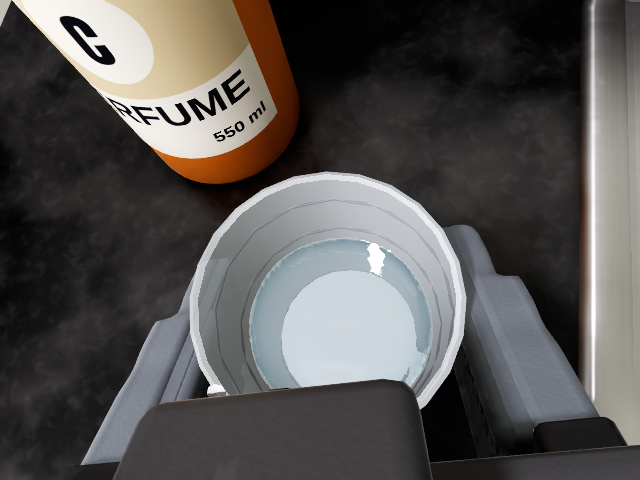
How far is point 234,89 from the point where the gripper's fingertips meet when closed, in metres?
0.08

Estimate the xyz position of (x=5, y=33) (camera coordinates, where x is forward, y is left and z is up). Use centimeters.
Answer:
(28.6, 17.8, 11.7)

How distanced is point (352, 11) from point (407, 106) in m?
0.06

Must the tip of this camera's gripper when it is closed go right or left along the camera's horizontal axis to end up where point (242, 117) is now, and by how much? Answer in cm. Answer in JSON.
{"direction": "left", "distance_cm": 3.5}

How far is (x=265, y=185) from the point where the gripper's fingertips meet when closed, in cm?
8.7

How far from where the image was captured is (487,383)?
0.09m

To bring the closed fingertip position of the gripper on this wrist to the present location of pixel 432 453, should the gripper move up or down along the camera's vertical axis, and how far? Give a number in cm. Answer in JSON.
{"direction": "down", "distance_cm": 6.5}

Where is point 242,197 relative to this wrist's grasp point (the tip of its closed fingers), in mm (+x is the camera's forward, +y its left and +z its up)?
(72, 41, 32)

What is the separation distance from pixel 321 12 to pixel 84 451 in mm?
229

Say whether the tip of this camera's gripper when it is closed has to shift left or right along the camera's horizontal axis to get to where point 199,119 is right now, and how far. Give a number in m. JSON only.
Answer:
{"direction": "left", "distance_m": 0.049}

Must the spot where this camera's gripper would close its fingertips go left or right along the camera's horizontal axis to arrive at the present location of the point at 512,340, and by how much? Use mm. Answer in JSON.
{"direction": "right", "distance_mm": 32}

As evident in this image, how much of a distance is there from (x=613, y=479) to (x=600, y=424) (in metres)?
0.02

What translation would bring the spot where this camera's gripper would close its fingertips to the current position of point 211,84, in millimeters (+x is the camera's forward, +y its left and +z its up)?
(10, 42, 64)

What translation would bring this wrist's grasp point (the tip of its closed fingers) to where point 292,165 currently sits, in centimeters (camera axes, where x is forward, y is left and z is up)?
(7.3, 1.9, 4.7)

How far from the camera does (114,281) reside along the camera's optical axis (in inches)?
8.88

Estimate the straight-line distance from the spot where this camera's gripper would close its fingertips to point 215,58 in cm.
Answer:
8.0

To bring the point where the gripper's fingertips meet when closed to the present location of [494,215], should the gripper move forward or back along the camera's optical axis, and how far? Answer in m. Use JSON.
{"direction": "forward", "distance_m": 0.052}

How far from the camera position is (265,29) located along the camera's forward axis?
17.6 cm

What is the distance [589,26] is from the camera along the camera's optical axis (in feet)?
0.75

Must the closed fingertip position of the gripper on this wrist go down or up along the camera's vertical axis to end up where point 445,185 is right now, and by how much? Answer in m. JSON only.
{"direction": "up", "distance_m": 0.036}
